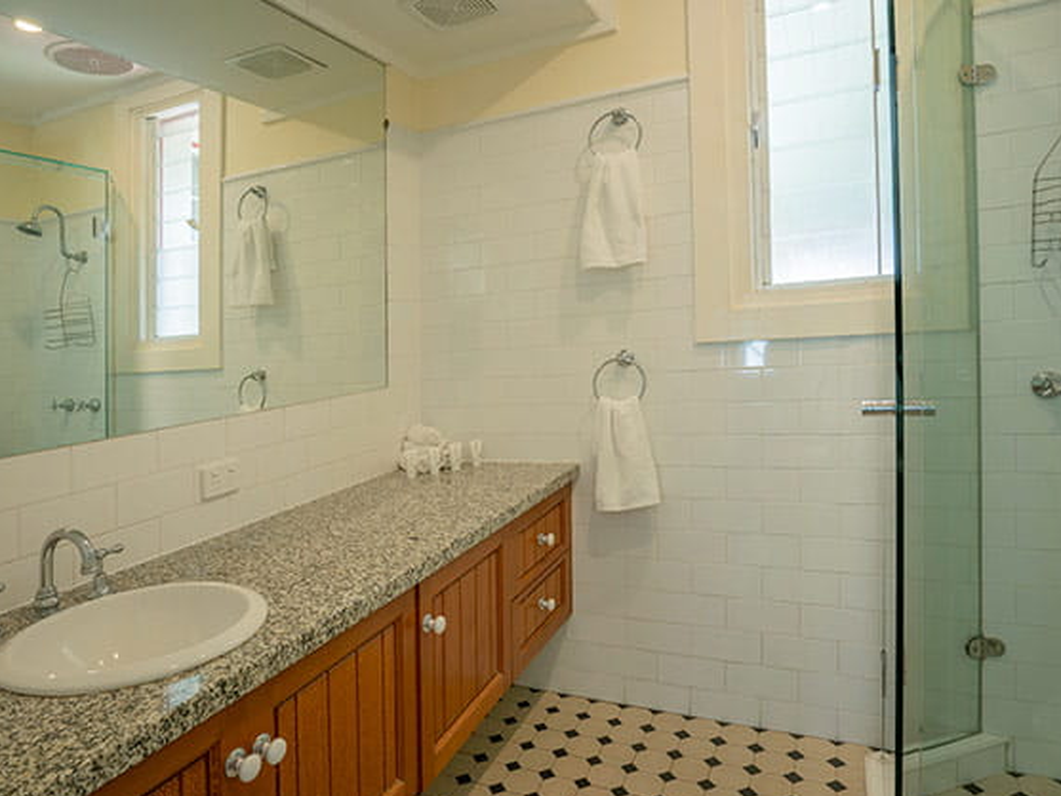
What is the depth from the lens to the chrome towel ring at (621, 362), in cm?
239.1
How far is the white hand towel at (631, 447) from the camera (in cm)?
230.1
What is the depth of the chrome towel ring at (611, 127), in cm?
235.0
